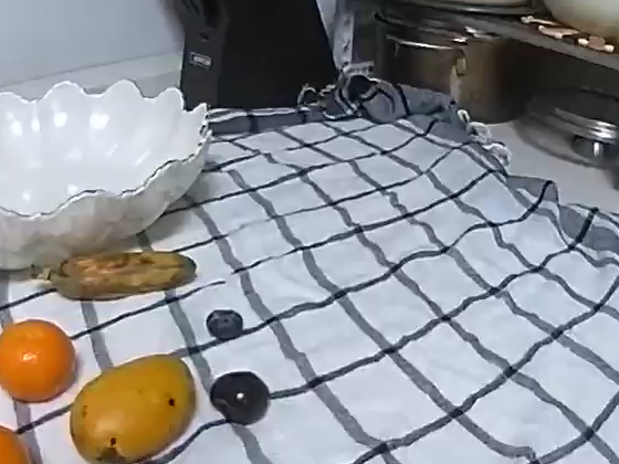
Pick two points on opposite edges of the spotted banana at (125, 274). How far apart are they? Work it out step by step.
Physical size: about 9.5 cm
Opposite edges: (48, 281), (194, 268)
Size in pixels = sqrt((194 - 48)^2 + (281 - 268)^2) = 147 px
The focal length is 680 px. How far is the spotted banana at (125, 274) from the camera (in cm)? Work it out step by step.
Depth = focal length * physical size / size in pixels = 680 * 9.5 / 147 = 43.9 cm
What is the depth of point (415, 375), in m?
0.372
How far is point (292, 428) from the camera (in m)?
0.338
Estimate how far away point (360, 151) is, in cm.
64.3
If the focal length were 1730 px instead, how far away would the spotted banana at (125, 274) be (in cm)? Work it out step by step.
Depth = focal length * physical size / size in pixels = 1730 * 9.5 / 147 = 111.8 cm
